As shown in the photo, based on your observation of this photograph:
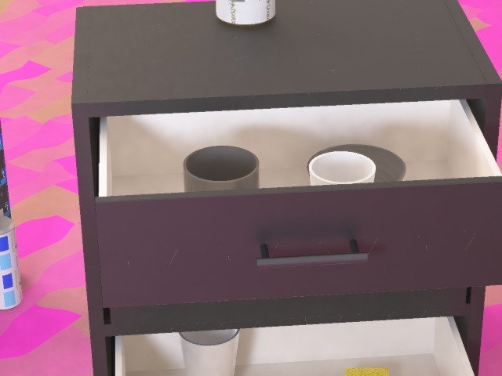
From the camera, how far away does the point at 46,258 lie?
2.18 meters

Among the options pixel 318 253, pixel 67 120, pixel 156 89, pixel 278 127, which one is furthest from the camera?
pixel 67 120

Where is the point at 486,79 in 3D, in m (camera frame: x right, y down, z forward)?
(0.268, -0.124, 1.630)

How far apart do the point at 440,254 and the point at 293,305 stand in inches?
11.05

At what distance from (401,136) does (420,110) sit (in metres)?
0.04

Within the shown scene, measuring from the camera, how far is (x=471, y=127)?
1.63 meters

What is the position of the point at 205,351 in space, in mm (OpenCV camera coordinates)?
(-57, 204, 1789)

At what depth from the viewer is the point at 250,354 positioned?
1903 millimetres

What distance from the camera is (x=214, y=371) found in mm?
1811

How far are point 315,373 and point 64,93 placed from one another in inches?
38.94

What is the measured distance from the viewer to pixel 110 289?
1.49m

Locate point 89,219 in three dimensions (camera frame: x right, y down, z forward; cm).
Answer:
(-18.7, 3.7, 166.4)

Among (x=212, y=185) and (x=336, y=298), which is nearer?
(x=212, y=185)

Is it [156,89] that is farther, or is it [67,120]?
[67,120]

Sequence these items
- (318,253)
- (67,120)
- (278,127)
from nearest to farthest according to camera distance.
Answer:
(318,253)
(278,127)
(67,120)

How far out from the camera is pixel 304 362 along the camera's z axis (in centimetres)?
191.4

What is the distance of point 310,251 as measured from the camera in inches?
58.72

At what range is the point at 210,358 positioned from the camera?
5.894 ft

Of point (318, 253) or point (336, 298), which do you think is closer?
point (318, 253)

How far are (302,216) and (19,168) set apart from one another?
1057 millimetres

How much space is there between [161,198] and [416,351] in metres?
0.61

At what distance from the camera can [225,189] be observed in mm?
1550

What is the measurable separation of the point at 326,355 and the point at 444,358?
0.16 m
